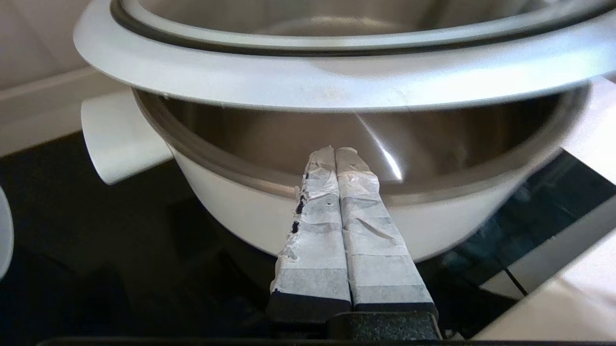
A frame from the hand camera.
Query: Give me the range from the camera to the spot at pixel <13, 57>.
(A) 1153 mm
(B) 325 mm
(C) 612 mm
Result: (B) 325 mm
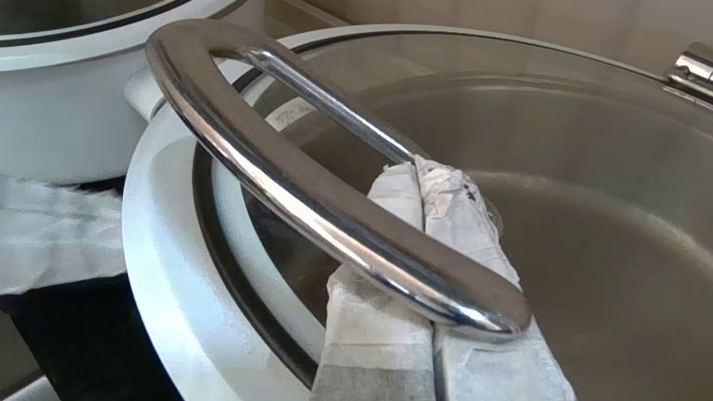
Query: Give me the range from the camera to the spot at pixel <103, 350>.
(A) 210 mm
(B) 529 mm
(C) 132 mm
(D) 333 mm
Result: (D) 333 mm
